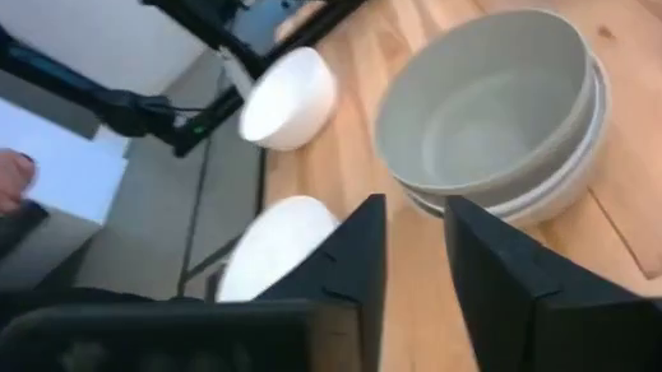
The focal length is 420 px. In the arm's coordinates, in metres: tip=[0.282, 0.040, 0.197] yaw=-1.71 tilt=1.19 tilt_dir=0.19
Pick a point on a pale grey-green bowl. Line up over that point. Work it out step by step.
Pale grey-green bowl: pixel (482, 105)
Going straight down, the gripper lands at: (636, 366)
Offset right in the image ~ -0.046 m
Offset up in the image ~ 0.217 m
Image right, in the arm's axes = (cos(yaw), sin(yaw)) = (cos(-1.71), sin(-1.71)) = (-0.139, -0.990)
Image up, in the arm's axes = (-sin(yaw), cos(yaw)) = (0.990, -0.139)
Move = offset right * image right + offset up * image up = -0.046 * (-0.139, -0.990) + 0.217 * (0.990, -0.139) = (0.221, 0.015) m
Goal = tip + move = (0.282, 0.040) + (0.221, 0.015) = (0.503, 0.055) m
Length of the move = sqrt(0.221**2 + 0.015**2) = 0.222 m
Lined up before moving (within 0.02 m)? 0.222 >= 0.02, so no
